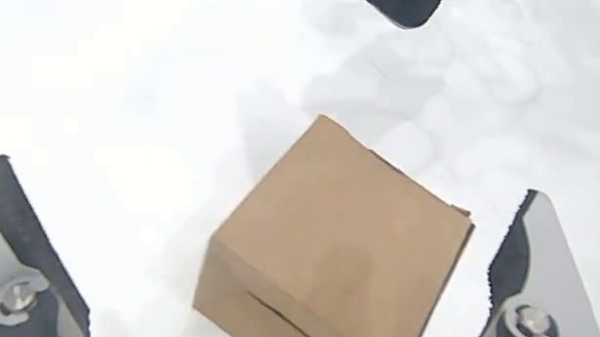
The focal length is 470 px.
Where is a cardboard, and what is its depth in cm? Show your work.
Location: (327, 273)
Opposite edges: (241, 203), (422, 330)
Size in pixels = √((422 − 241)² + (330 − 203)²) = 221 px
Actual size ≈ 8.0 cm
Distance = focal length × actual size / size in pixels = 470 × 8.0 / 221 = 17.0 cm
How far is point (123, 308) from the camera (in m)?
0.223
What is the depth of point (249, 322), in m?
0.202
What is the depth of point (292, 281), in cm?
16.6
